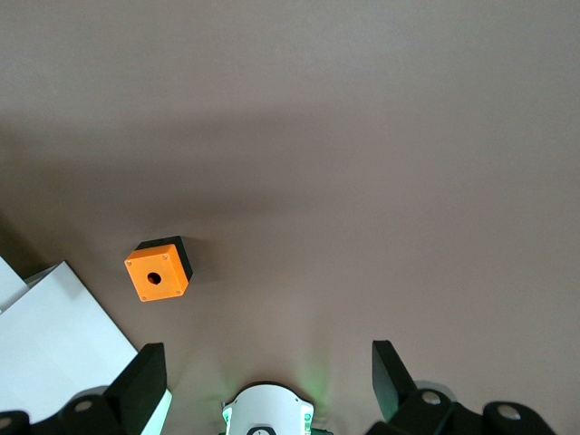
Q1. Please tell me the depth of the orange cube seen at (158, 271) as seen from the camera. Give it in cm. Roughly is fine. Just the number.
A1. 53

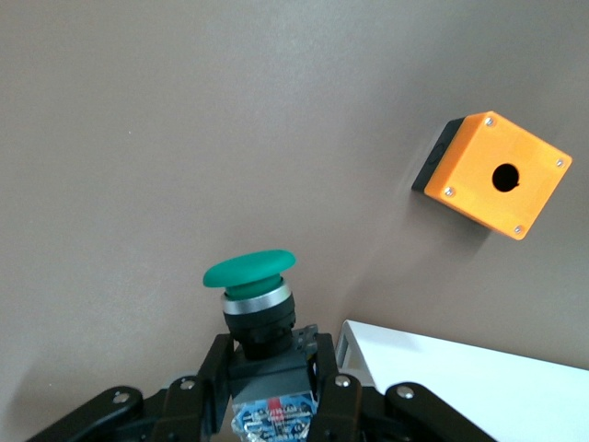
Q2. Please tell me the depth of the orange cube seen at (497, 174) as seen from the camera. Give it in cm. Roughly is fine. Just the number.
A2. 27

